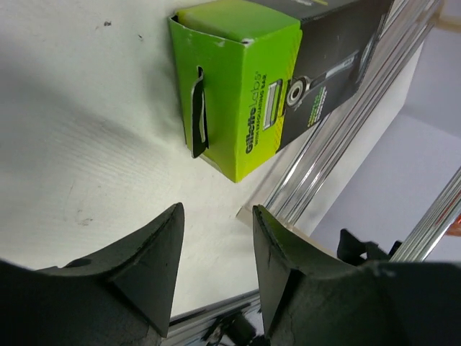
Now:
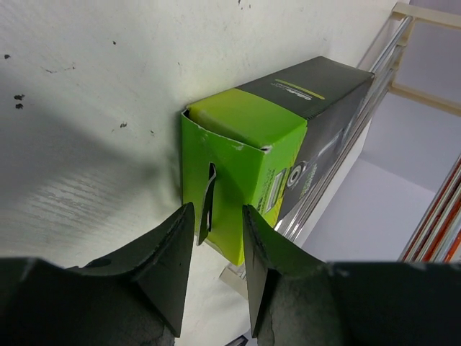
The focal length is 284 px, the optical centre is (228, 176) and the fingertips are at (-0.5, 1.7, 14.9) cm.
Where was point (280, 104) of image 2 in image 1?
[273, 7]
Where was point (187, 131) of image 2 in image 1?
[176, 36]
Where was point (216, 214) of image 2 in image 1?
[212, 129]
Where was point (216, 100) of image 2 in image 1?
[206, 6]
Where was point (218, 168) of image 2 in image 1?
[205, 72]
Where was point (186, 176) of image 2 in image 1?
[181, 90]
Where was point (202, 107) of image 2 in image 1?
[189, 11]
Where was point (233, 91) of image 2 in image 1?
[227, 0]
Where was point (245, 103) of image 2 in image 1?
[232, 6]
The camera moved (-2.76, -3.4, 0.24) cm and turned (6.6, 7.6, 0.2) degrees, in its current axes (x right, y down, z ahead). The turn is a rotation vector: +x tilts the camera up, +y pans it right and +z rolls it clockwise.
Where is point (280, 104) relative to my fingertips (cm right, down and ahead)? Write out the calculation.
Match in image 1: (273, 7)
Lens distortion: small
Corrected for the turn = (273, 7) rotated by (-6.6, -7.6, -0.2) degrees = (233, 50)
Shift in y = 50 − 104 = -54 px
Pixels from centre = 50 − 176 = -126 px
Depth = (focal length × move down − pixels from centre × move ahead) / shift = (284 × (-3.4) − (-126) × 0.24) / (-54) = (-965.6 − (-30.24)) / (-54) = -935.36 / (-54) = 17.3 cm
Right of the camera = (x − centre x) × depth / focal length = (280 − 228) × 17.3 / 284 = 3.2 cm
Down from the camera = (y − centre y) × depth / focal length = (104 − 176) × 17.3 / 284 = -4.4 cm
Offset = (right, down, depth) − fingertips = (3.2, -4.4, 17.3) − (-0.5, 1.7, 14.9) = (3.7, -6.1, 2.4) cm
Would closing now pinch that exact spot? no
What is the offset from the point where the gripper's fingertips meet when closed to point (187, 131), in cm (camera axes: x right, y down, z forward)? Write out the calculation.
Match in image 1: (176, 36)
Lens distortion: small
Corrected for the turn = (176, 36) rotated by (-6.6, -7.6, -0.2) degrees = (139, 71)
Shift in y = 71 − 131 = -60 px
Pixels from centre = 71 − 176 = -105 px
Depth = (focal length × move down − pixels from centre × move ahead) / shift = (284 × (-3.4) − (-105) × 0.24) / (-60) = (-965.6 − (-25.2)) / (-60) = -940.4 / (-60) = 15.7 cm
Right of the camera = (x − centre x) × depth / focal length = (187 − 228) × 15.7 / 284 = -2.3 cm
Down from the camera = (y − centre y) × depth / focal length = (131 − 176) × 15.7 / 284 = -2.5 cm
Offset = (right, down, depth) − fingertips = (-2.3, -2.5, 15.7) − (-0.5, 1.7, 14.9) = (-1.8, -4.2, 0.8) cm
Would closing now pinch that exact spot? no
